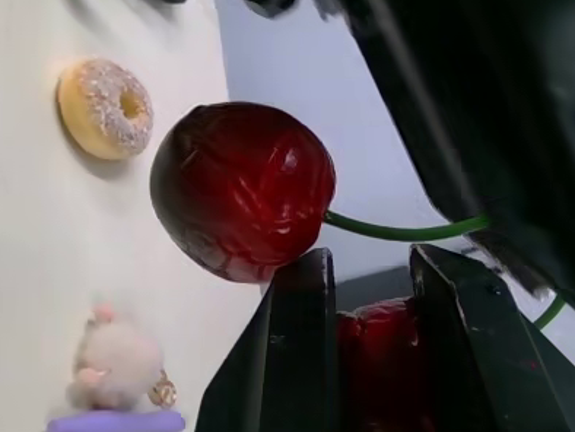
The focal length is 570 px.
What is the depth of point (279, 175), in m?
0.09
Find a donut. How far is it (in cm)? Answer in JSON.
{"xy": [105, 105], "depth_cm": 38.7}
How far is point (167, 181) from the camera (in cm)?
8.6
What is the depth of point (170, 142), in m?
0.09
